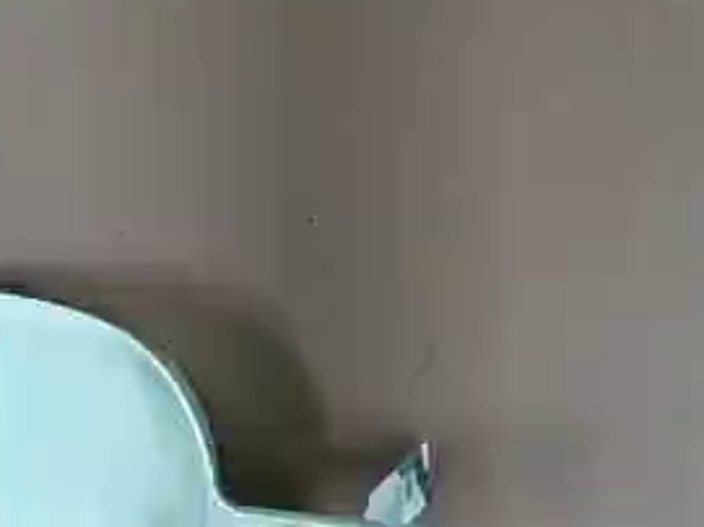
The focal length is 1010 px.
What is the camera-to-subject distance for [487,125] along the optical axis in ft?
1.812

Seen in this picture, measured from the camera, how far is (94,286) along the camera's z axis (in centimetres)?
56.1

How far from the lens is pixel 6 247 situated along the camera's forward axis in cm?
56.3

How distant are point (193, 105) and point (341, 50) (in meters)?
0.085

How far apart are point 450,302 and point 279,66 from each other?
15.8 cm

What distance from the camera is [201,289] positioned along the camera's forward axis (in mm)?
558

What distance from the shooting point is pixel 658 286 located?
54.7 centimetres

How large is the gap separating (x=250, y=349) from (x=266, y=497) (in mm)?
83

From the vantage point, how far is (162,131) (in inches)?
22.03

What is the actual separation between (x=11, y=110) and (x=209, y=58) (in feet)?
0.363

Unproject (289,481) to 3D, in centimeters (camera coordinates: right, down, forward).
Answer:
(-3.5, 12.2, 55.6)

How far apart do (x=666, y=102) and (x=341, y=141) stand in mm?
177

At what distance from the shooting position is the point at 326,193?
0.556 meters

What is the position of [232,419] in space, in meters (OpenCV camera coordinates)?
(-0.066, 0.087, 0.557)

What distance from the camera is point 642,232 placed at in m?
0.547

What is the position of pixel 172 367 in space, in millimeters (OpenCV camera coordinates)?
(-97, 57, 551)

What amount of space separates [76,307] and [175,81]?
0.134m

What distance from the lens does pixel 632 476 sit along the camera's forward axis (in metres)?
0.548
